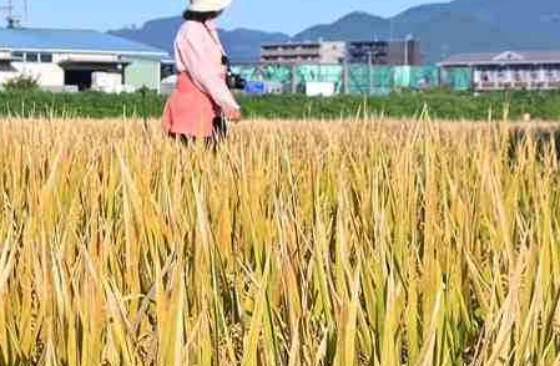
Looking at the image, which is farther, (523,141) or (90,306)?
(523,141)

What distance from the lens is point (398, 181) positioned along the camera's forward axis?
404cm

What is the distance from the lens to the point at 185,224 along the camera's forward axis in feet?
9.02

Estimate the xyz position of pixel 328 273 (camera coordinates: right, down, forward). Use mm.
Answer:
(77, 143, 2431)

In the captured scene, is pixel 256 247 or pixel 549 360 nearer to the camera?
pixel 549 360

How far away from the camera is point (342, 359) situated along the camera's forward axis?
5.89 ft

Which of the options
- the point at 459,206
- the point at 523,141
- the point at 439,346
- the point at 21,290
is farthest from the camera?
the point at 523,141

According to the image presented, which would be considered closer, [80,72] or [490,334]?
[490,334]

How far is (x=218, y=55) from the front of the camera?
6850mm

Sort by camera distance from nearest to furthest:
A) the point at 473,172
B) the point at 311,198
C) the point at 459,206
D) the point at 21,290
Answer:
the point at 21,290
the point at 459,206
the point at 311,198
the point at 473,172

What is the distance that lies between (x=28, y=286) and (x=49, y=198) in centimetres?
138

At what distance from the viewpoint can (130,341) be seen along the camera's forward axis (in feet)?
5.96

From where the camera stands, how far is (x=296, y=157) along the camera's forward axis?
549 cm

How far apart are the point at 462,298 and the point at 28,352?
685mm

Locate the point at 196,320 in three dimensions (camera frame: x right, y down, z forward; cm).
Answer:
(-10, 17, 189)

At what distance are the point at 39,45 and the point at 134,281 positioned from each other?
70158 millimetres

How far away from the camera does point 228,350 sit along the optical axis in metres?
2.15

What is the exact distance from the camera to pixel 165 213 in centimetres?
325

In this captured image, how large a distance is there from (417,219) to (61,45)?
7081 centimetres

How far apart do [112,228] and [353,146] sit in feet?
9.63

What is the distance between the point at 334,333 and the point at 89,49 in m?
71.8

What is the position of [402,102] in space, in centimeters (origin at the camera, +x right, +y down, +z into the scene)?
(324, -214, 4075)

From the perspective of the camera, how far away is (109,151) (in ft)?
17.2
